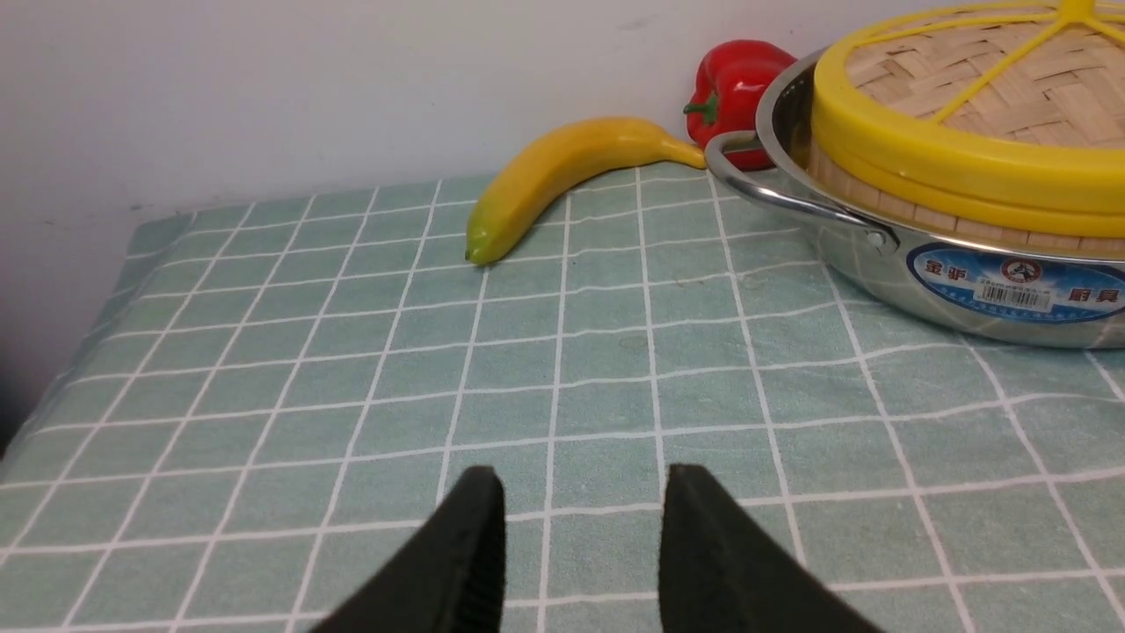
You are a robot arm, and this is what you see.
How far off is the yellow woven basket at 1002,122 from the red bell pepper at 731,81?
0.198 metres.
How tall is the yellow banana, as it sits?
0.034 metres.
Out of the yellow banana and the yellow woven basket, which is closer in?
The yellow woven basket.
